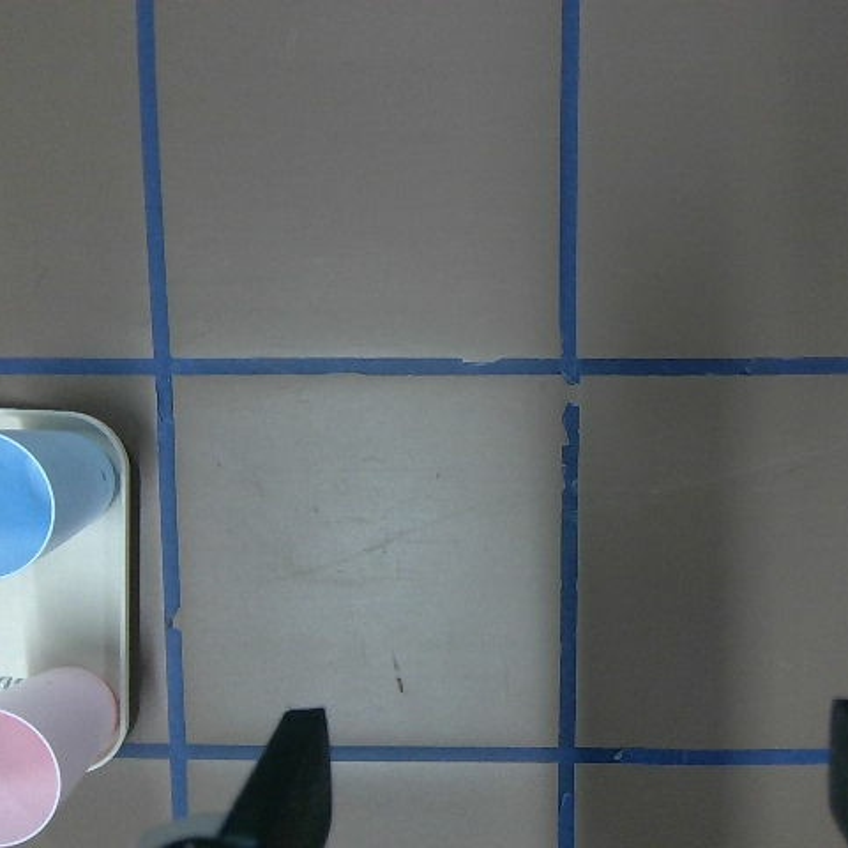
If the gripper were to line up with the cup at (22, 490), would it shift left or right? left
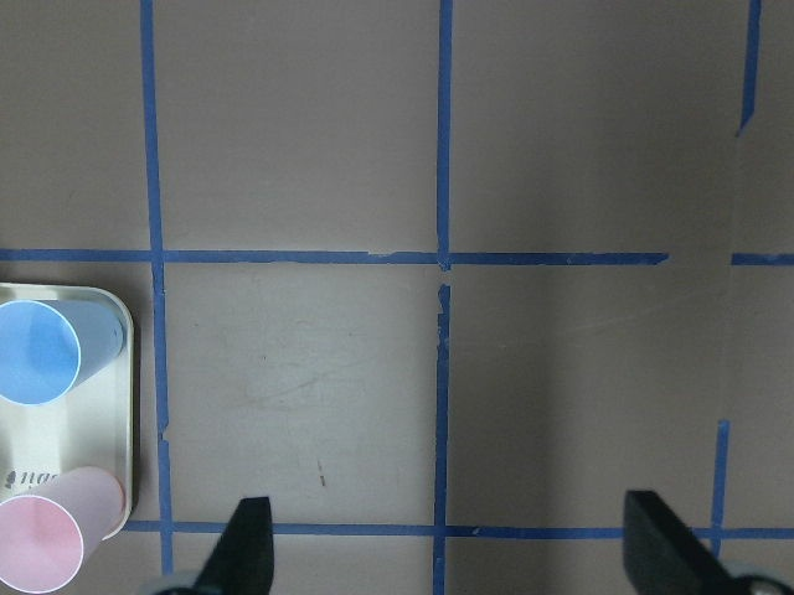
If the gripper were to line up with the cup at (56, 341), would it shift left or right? left
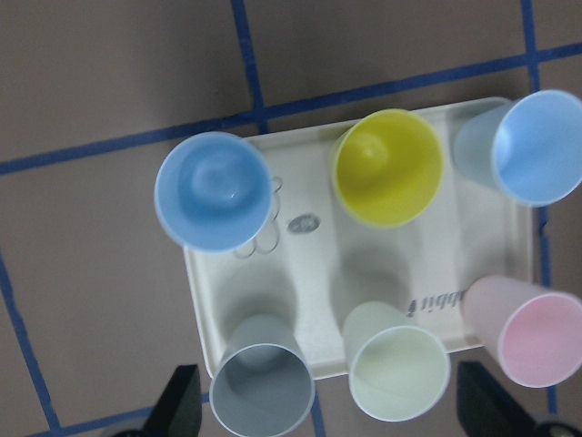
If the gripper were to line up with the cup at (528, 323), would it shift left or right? right
